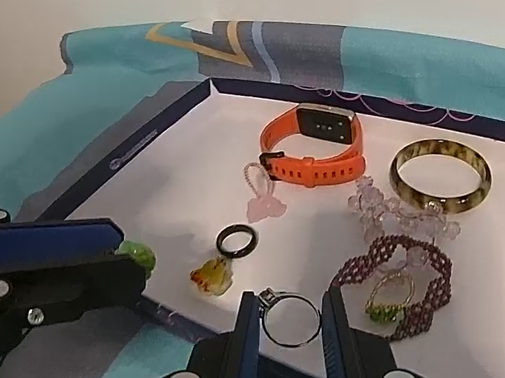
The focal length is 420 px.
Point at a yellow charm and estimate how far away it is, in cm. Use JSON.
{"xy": [212, 277], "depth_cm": 20.0}
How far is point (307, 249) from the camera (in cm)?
21.6
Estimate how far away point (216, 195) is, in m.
0.26
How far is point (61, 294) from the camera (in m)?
0.11
